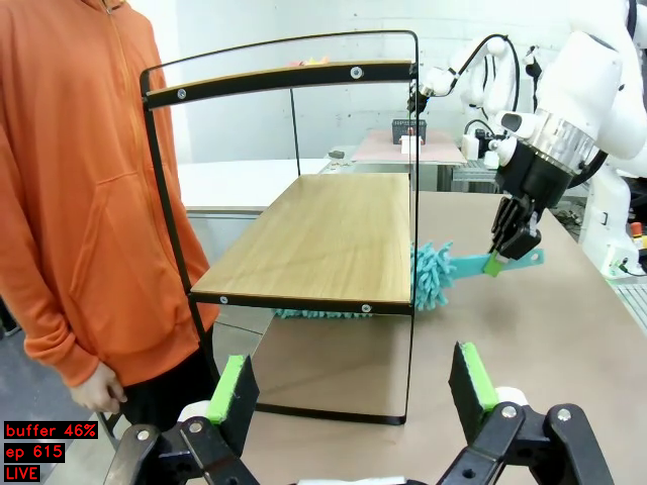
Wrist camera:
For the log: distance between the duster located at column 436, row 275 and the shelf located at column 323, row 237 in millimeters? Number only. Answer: 174
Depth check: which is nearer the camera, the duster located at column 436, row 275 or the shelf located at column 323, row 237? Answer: shelf
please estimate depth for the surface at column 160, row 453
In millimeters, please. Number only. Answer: 89
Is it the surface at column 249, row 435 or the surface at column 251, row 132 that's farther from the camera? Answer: surface at column 251, row 132
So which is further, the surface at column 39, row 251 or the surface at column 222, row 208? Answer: surface at column 222, row 208
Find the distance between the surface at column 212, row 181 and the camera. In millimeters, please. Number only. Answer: 1335
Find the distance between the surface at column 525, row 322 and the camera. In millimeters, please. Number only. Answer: 480
